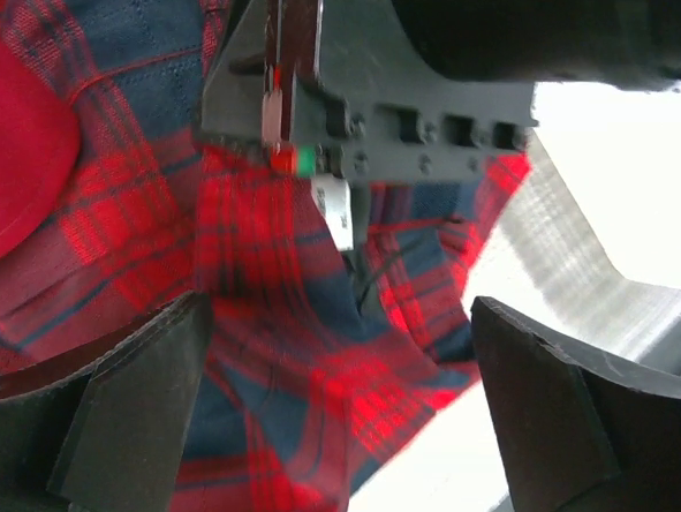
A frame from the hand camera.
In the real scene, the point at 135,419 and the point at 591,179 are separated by 30.9 cm, point to point.
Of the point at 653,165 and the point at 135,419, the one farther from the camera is the point at 653,165.
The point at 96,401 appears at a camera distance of 8.4 cm.
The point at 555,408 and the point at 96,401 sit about 9.1 cm from each other.
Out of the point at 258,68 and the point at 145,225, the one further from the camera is the point at 145,225.
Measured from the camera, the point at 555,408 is 9.3 cm away.
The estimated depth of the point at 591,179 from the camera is 30.2 cm.
